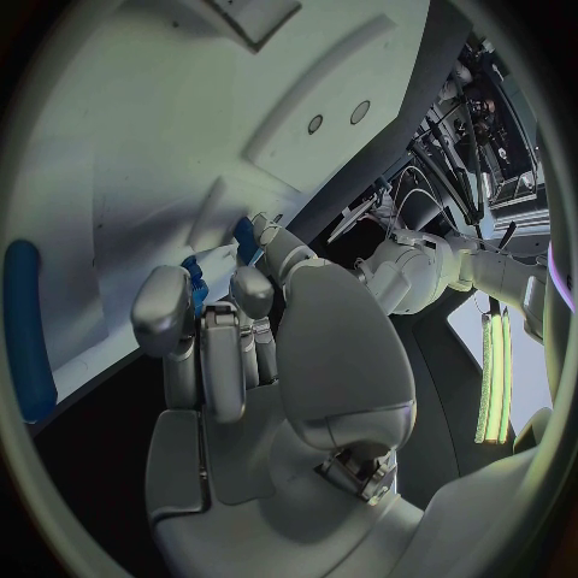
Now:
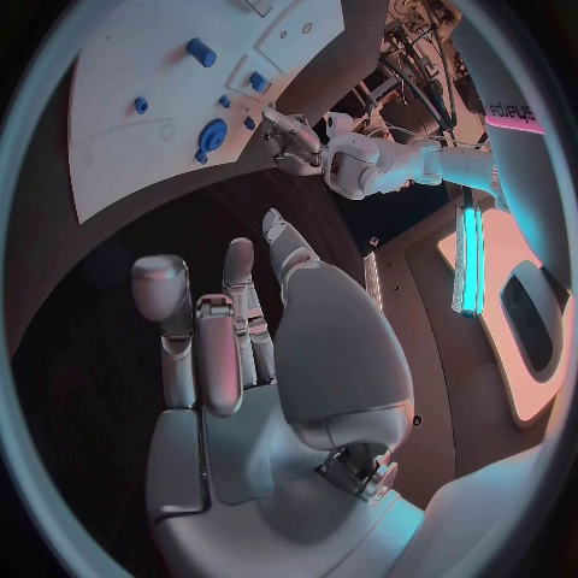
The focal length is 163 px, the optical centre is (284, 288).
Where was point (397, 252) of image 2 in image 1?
[405, 329]
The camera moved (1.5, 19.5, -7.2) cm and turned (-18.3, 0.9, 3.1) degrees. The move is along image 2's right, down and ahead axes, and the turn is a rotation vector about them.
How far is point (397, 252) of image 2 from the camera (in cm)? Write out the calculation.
Match in image 1: (405, 329)
Lens distortion: too large to triangulate
Depth by eye ≈ 219.8 cm
